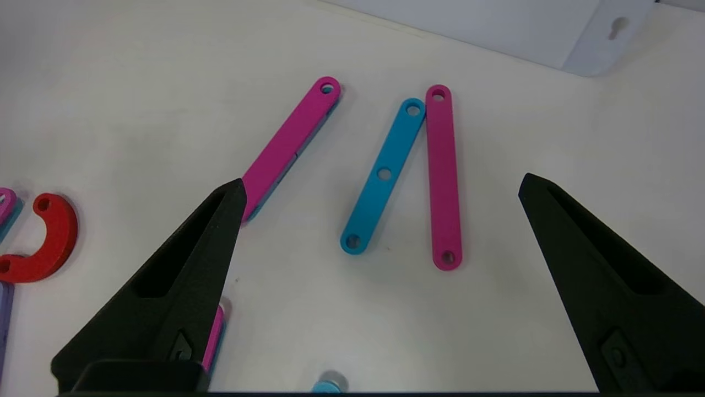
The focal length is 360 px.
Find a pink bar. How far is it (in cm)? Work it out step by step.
Location: (446, 237)
Edges: (439, 85), (448, 270)
Span in the image = √((448 − 439)² + (270 − 85)²) = 185 px
True span ≈ 12.7 cm
Distance = focal length × true span / span in the image = 360 × 12.7 / 185 = 24.7 cm
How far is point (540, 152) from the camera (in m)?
0.24
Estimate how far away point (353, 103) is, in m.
0.26
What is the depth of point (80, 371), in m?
0.06
